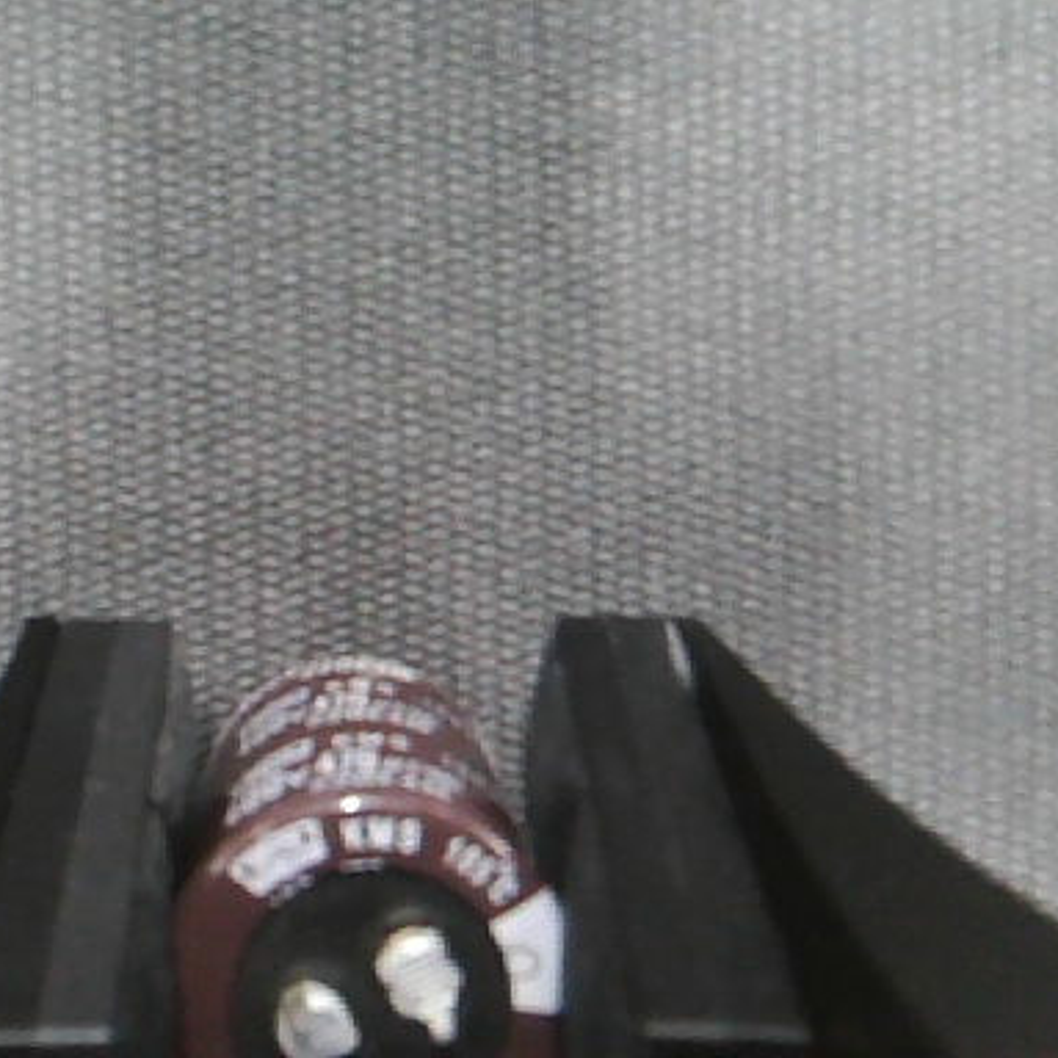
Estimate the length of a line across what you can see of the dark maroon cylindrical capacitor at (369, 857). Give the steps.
Actual span ≈ 2.2 cm
Edges: (200, 857), (529, 857)
Apparent span = 529 − 200 = 329 px
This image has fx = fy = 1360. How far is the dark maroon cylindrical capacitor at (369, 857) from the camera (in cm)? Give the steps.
Depth = focal length × actual span / apparent span = 1360 × 2.2 / 329 = 9.1 cm
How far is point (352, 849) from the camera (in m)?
0.09
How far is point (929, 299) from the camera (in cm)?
14.0
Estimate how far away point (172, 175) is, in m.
0.14
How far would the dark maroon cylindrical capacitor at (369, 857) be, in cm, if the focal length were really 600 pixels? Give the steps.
Depth = focal length × actual span / apparent span = 600 × 2.2 / 329 = 4.0 cm
